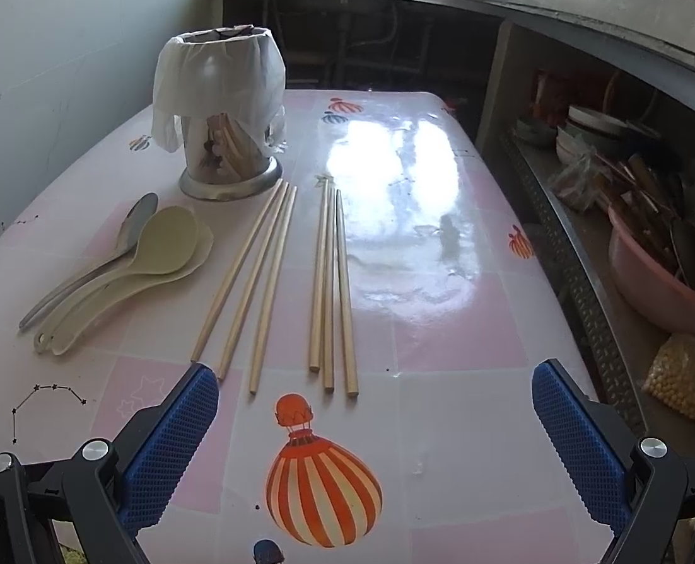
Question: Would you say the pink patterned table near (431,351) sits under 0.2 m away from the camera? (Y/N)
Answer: N

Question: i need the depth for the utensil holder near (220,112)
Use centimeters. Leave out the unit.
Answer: 31.1

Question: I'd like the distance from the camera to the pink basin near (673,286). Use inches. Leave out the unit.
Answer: 13.9

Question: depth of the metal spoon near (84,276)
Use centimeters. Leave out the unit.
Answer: 28.9

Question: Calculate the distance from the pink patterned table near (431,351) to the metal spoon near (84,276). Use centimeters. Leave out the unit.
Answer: 29.8

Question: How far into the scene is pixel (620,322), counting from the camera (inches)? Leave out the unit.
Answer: 16.8

